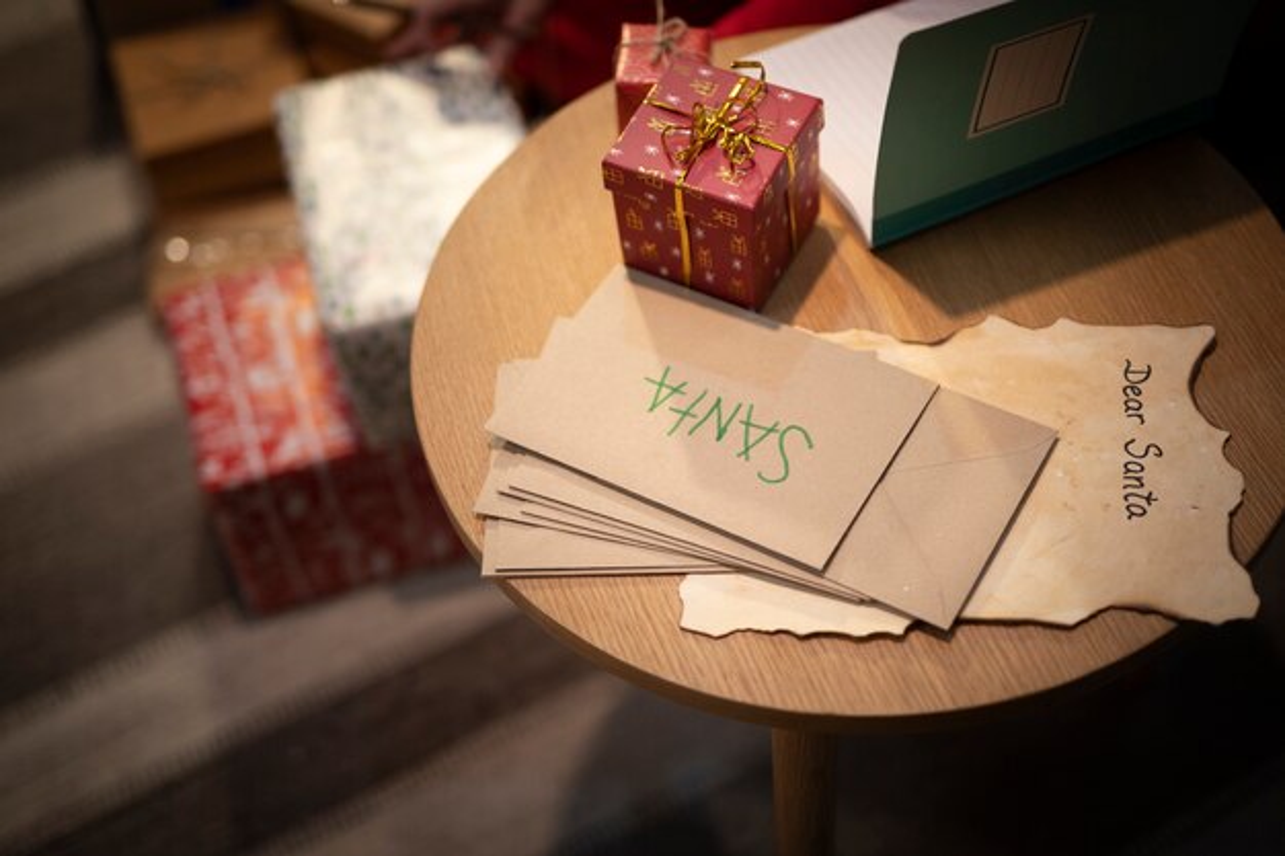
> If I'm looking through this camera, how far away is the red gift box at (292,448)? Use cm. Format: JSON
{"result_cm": 114.9}
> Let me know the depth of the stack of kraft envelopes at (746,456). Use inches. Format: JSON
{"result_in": 31.0}
